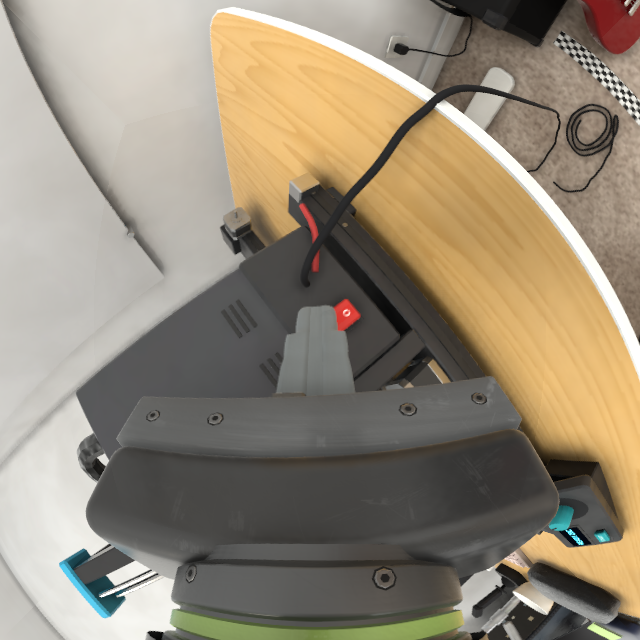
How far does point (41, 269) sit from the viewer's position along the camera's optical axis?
365mm

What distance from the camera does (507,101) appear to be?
53.9 centimetres

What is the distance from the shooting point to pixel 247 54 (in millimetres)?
226

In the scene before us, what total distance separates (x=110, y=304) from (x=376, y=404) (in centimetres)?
78.0

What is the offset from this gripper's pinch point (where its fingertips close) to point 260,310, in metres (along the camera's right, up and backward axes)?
(-0.047, 0.009, -0.068)

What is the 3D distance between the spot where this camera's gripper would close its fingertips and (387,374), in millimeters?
98

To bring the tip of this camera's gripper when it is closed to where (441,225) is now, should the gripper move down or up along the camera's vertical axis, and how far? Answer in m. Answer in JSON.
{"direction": "up", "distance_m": 0.075}

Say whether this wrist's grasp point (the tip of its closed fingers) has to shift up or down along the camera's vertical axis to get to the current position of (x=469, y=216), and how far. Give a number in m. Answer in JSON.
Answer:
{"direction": "up", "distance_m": 0.074}

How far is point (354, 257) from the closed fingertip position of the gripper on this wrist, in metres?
0.117

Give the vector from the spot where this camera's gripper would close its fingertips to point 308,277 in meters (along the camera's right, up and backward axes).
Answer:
(-0.008, 0.037, -0.078)

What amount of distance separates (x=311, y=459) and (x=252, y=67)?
0.379 m

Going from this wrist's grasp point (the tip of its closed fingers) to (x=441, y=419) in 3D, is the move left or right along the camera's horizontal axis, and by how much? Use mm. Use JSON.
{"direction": "right", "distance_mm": 31}

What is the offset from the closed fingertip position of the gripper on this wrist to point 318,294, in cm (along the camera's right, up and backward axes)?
(0.0, 2.2, -7.5)

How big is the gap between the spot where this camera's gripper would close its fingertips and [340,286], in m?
0.087

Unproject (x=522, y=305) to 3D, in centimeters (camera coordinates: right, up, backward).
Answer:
(15.1, 1.1, -17.8)

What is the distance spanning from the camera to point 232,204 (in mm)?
697

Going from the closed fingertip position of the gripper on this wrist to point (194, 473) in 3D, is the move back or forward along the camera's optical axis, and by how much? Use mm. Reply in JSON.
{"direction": "back", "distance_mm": 110}

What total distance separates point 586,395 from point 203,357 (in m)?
0.311

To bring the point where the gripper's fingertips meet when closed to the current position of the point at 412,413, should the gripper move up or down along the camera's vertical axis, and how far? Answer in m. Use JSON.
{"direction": "down", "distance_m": 0.022}

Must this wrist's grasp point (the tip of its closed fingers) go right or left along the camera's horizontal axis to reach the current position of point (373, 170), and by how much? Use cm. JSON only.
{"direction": "right", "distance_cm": 3.4}
